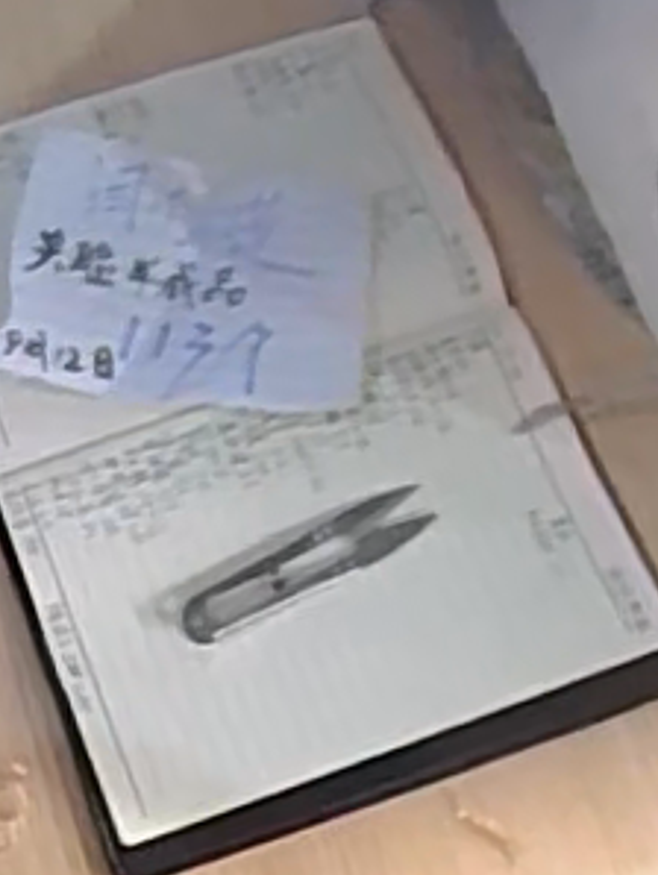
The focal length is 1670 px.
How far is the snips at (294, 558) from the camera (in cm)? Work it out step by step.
Edges: (185, 635), (432, 513)
True span: about 11.6 cm
Span in pixels = sqrt((432 - 185)^2 + (635 - 513)^2) = 275 px
Distance from the camera = focal length * true span / span in pixels = 1670 * 11.6 / 275 = 70.4 cm
